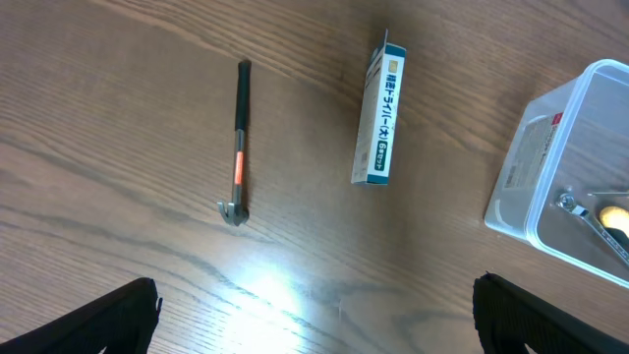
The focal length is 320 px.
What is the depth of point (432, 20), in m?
0.386
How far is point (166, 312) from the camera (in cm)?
35.7
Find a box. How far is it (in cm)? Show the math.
Position in the image: (383, 79)
Edges: (369, 183), (389, 43)
Size in pixels = √((389 - 369)² + (183 - 43)²) = 141 px
Physical size ≈ 13.4 cm
Distance = focal length · physical size / size in pixels = 320 · 13.4 / 141 = 30.4 cm
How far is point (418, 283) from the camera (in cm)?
36.8
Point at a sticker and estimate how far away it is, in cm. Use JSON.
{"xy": [541, 131], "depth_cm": 32.8}
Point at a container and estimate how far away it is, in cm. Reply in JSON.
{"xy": [555, 162], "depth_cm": 28.4}
